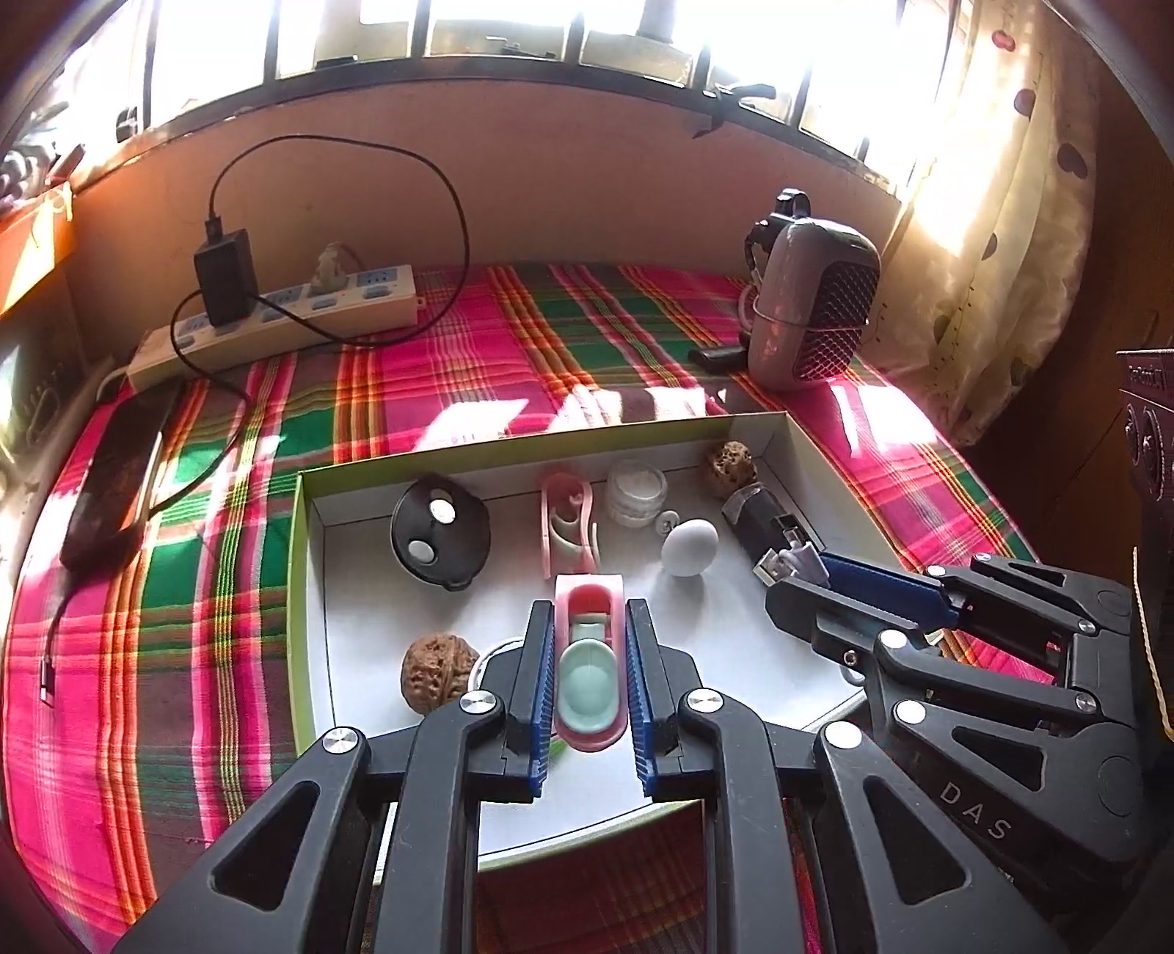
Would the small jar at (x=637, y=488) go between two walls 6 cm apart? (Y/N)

Y

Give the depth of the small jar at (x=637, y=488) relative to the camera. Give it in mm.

196 mm

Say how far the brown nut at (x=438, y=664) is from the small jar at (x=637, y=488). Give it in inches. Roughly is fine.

4 in

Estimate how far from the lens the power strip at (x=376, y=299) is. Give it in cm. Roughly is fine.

28 cm

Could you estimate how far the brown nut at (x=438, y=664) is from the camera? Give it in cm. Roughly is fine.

13 cm

